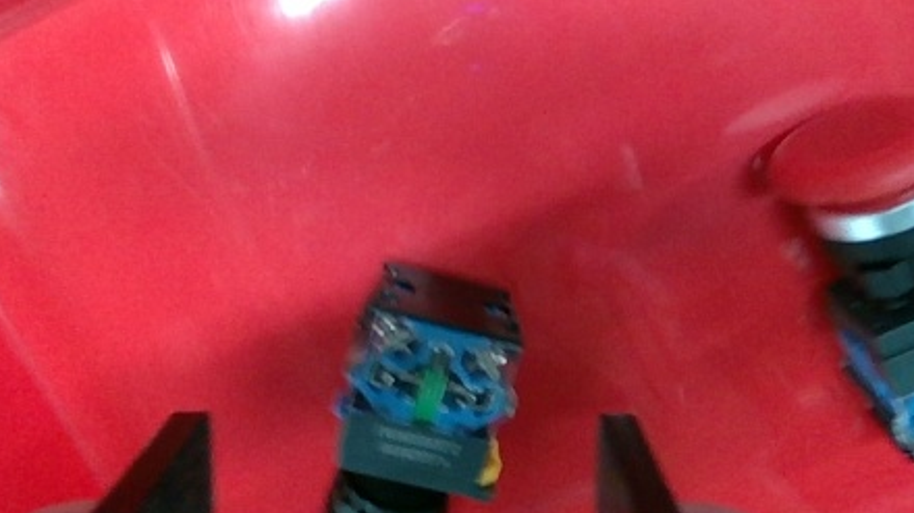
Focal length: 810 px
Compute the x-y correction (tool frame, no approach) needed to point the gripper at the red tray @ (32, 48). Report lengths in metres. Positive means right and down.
(-0.090, -0.081)
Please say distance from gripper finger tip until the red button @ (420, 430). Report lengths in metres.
0.006
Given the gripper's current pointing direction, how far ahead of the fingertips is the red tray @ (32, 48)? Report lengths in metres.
0.032
